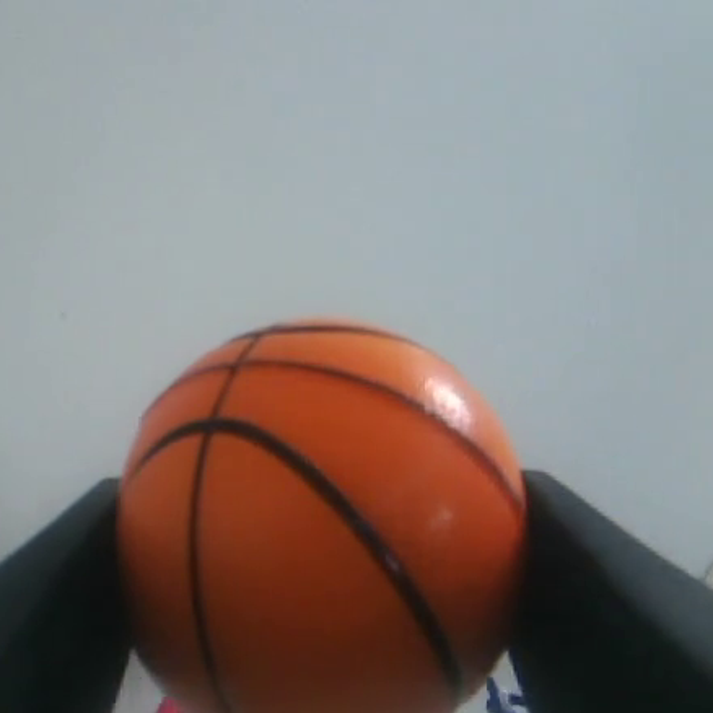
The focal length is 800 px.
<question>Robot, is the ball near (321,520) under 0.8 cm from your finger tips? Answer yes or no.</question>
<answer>No.</answer>
